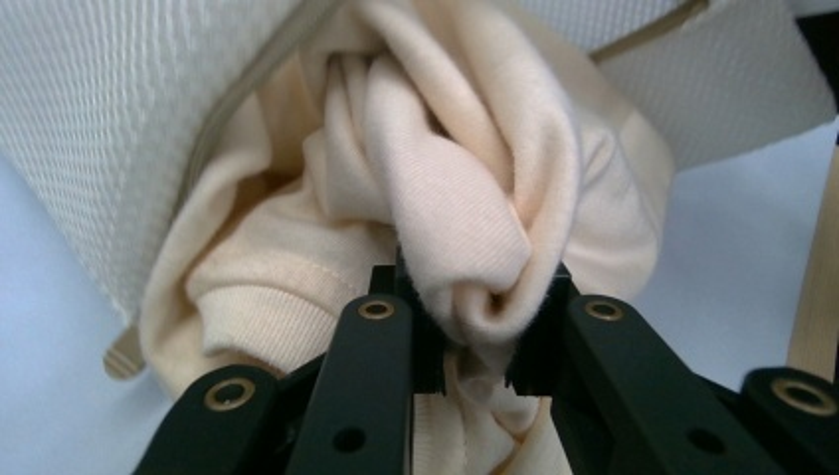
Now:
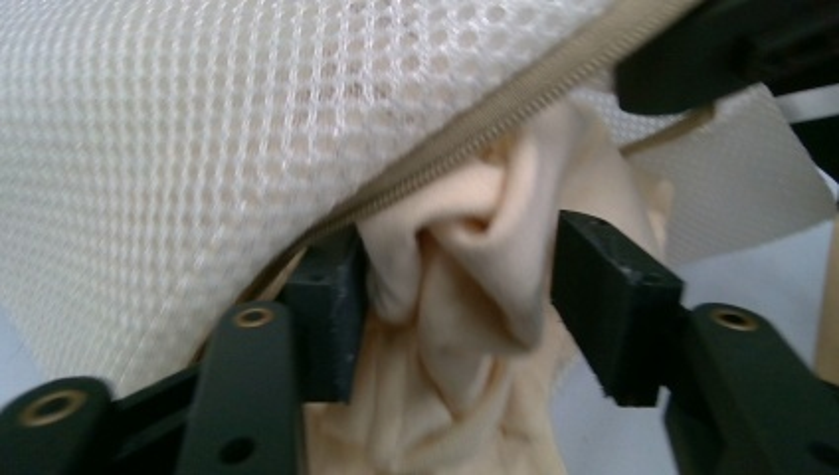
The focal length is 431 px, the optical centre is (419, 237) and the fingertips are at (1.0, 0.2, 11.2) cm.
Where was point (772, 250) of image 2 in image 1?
[761, 160]
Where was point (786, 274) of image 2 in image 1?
[775, 192]
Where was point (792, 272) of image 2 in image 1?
[780, 190]
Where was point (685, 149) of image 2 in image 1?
[675, 44]
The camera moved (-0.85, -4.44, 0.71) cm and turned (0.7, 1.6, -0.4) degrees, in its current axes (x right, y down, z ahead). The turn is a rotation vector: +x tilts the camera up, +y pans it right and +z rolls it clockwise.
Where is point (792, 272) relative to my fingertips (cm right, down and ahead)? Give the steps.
Same point in image 1: (780, 190)
Lens distortion: small
With the camera's turn undone = (780, 190) rotated by (-0.7, -1.6, 0.4) degrees = (760, 199)
Parallax in y = 199 - 272 = -73 px
Pixels from centre = 199 - 237 = -38 px
Depth = (focal length * move down - pixels from centre * move ahead) / parallax = (431 * (-4.44) - (-38) * 0.71) / (-73) = (-1913.64 - (-26.98)) / (-73) = -1886.66 / (-73) = 25.8 cm
Right of the camera: about 22.6 cm
Down from the camera: about 2.1 cm
Offset = (right, down, depth) - fingertips = (22.6, 2.1, 25.8) - (1.0, 0.2, 11.2) = (21.6, 1.9, 14.6) cm
Between the fingers? no
